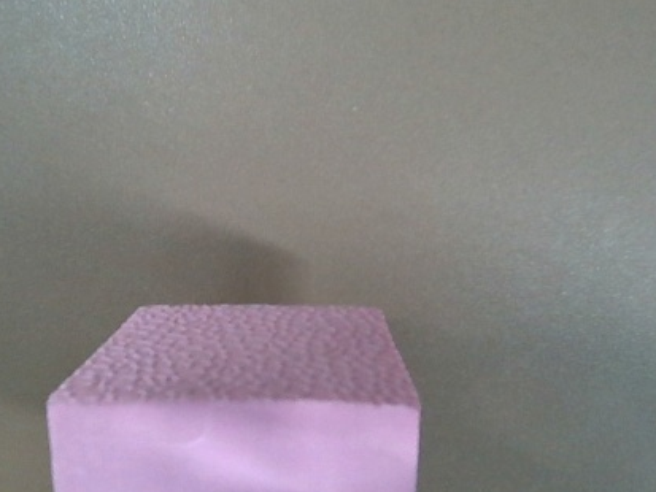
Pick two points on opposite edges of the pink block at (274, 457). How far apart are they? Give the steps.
True size ≈ 6.1 cm
Edge pixels: (53, 457), (416, 457)
Apparent size = 416 - 53 = 363 px
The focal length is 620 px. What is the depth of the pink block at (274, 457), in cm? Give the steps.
Distance = focal length · true size / apparent size = 620 · 6.1 / 363 = 10.4 cm
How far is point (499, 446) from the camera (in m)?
0.206
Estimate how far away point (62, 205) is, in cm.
19.4
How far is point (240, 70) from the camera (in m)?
0.186
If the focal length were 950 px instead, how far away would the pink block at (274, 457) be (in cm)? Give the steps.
Distance = focal length · true size / apparent size = 950 · 6.1 / 363 = 16.0 cm
